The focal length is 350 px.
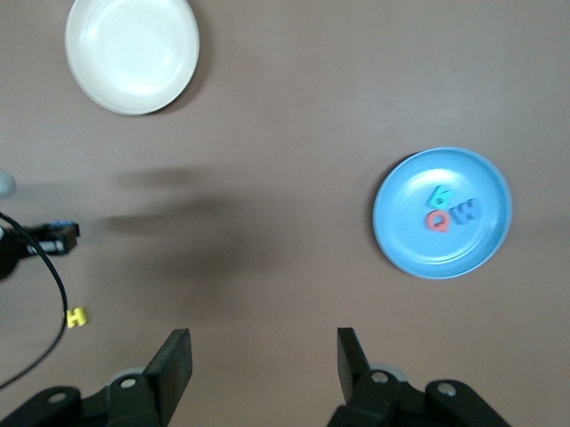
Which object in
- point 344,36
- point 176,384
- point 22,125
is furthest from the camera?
point 22,125

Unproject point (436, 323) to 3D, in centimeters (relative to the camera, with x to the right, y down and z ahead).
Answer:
(24.5, 17.7, 56.0)

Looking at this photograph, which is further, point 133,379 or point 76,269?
point 76,269

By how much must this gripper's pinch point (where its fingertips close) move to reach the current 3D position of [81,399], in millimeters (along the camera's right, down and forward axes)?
(-54, -1, -56)

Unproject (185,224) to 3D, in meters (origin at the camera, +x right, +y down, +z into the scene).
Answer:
(-0.166, 0.016, 0.564)

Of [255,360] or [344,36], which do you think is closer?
[344,36]

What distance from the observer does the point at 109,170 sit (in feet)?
1.833

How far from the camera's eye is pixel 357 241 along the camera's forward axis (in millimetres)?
547

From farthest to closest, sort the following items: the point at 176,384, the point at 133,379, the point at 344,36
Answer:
1. the point at 344,36
2. the point at 176,384
3. the point at 133,379

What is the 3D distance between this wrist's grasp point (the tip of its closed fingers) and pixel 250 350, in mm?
467

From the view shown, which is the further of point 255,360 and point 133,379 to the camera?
point 255,360

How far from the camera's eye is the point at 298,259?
55.9 cm

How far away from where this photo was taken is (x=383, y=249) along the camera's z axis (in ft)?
1.708

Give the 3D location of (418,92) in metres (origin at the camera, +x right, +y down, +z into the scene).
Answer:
(0.193, -0.180, 0.506)

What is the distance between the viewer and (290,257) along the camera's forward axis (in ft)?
1.838

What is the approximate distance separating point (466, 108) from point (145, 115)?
48.8cm

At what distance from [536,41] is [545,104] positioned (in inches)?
3.50

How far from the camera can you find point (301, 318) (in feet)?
1.891

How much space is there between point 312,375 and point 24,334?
0.527 m

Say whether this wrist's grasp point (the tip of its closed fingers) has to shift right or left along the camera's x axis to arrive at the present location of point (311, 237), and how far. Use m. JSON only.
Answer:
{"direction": "right", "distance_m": 0.050}

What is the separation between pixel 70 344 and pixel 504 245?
758mm

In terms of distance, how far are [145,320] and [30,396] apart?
28.7 cm

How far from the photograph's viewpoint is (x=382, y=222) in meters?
0.524

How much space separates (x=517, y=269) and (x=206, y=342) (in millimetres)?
523

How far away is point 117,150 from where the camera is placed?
0.553 meters

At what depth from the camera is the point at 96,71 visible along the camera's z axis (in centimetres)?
52.6

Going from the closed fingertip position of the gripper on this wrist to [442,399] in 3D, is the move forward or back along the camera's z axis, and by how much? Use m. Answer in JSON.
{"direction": "back", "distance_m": 0.066}
